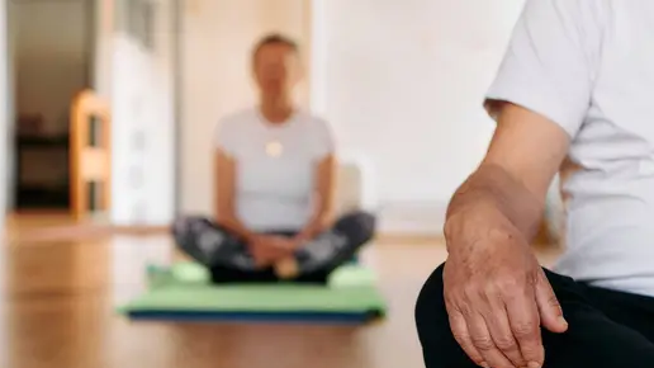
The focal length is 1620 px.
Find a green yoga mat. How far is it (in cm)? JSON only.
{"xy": [256, 298], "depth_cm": 461.5}
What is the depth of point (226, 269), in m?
5.08
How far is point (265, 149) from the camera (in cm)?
511.1
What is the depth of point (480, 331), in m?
2.48
